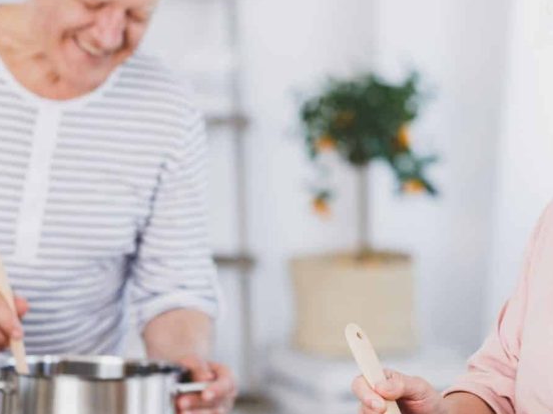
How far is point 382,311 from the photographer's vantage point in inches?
168

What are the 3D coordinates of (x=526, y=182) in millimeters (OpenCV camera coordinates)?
(724, -72, 4245)

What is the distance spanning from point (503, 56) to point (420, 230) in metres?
0.63

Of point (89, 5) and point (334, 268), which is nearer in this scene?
point (89, 5)

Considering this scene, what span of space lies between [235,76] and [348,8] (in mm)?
469

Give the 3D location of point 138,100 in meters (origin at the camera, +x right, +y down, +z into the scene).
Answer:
(-0.25, -0.20, 2.74)

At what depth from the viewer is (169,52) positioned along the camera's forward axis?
465 centimetres

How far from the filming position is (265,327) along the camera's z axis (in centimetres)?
485

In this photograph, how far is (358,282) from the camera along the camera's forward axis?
13.9 feet

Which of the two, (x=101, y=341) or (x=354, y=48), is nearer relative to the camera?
(x=101, y=341)

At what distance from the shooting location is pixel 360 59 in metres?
4.81

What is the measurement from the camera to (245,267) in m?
4.63

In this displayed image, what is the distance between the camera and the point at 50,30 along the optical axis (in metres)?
2.59

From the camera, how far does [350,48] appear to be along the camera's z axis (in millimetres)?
4823

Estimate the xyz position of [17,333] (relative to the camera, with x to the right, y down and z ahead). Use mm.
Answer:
(-392, 192, 2252)

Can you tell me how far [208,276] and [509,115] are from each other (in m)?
1.78

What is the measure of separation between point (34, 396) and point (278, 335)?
9.34 ft

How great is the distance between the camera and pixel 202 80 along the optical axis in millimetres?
4633

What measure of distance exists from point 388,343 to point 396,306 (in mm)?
111

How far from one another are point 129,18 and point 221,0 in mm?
2137
